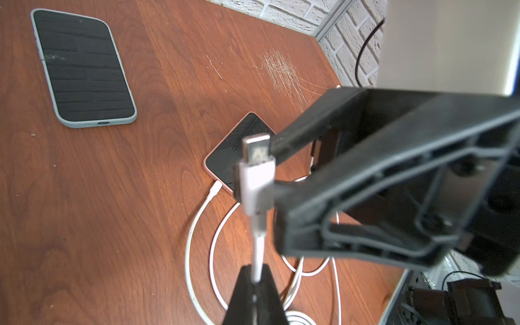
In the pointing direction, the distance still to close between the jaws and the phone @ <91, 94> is 6.5 inches.
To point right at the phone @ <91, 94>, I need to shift 7.7 inches left and 2.4 inches up.
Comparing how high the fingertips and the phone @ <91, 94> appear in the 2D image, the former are lower.
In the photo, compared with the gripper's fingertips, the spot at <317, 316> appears lower.
